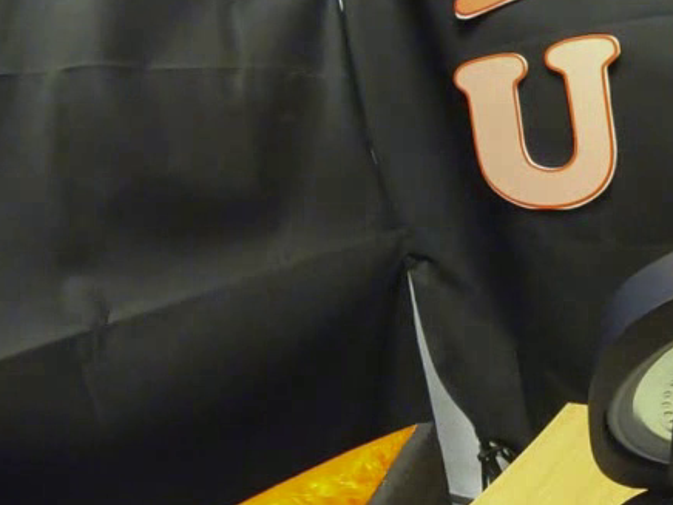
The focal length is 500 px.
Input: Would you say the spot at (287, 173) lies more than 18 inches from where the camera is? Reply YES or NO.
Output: YES
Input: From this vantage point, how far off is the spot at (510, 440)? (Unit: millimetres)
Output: 1090 millimetres
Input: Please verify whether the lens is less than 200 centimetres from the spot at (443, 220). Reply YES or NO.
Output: YES
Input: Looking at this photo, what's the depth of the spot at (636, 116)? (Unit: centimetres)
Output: 57.8 centimetres
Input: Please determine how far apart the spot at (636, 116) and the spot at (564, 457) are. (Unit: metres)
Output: 0.578 metres
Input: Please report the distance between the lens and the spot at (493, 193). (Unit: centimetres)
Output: 86.5 centimetres
